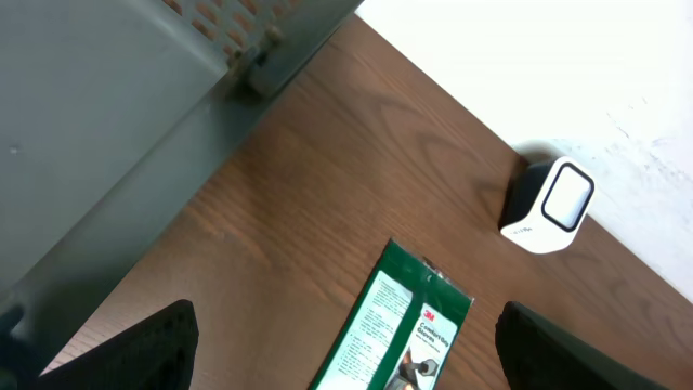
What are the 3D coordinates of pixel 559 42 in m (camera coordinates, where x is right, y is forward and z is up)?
(0.242, 0.402, 0.177)

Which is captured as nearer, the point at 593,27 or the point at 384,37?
the point at 593,27

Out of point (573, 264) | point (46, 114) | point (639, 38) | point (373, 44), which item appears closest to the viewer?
point (46, 114)

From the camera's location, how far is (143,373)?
0.07 meters

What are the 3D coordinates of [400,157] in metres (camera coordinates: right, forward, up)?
(0.068, 0.469, 0.051)

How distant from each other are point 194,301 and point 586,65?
1.649 feet

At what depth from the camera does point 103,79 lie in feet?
1.09

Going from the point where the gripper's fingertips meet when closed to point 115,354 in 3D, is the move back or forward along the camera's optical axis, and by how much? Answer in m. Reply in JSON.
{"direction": "back", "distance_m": 0.031}

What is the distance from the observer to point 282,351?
0.36m

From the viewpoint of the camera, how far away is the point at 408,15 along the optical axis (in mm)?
458

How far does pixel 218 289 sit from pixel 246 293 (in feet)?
0.09

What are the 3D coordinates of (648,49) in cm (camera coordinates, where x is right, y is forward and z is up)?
(31.6, 36.7, 15.5)

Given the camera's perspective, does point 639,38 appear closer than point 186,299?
No

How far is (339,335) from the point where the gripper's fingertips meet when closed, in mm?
312

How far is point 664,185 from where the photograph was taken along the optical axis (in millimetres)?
501

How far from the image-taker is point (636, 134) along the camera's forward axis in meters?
0.45

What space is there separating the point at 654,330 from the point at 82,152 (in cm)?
89.8

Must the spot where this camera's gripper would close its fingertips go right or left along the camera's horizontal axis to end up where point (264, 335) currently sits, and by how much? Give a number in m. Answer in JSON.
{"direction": "left", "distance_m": 0.084}

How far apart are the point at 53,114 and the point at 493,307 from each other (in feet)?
1.79

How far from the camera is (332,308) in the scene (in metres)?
0.39

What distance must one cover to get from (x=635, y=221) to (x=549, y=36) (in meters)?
0.39

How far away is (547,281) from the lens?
1.771 feet

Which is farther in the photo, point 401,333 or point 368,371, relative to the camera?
point 401,333

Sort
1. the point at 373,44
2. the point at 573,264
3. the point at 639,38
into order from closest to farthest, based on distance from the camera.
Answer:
the point at 639,38
the point at 373,44
the point at 573,264

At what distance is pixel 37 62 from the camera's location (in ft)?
1.03

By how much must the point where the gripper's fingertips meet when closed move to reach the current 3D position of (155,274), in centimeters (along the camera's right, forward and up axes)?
(-17.9, 22.9, -3.9)

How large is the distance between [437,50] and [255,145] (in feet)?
0.93
